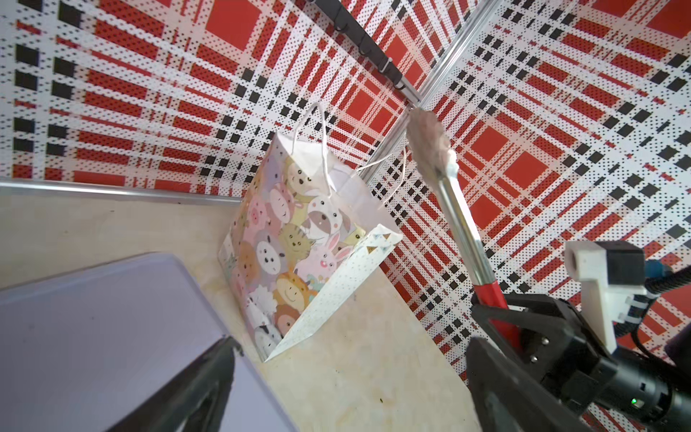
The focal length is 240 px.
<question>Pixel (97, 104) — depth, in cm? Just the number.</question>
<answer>37.9</answer>
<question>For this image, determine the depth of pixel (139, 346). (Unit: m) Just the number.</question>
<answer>0.305</answer>
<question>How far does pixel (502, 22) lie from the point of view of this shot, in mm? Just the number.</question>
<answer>674</answer>
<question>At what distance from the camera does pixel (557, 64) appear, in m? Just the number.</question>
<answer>0.600</answer>
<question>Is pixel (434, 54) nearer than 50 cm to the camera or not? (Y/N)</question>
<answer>N</answer>
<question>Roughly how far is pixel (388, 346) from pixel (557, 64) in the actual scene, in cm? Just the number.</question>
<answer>76.3</answer>
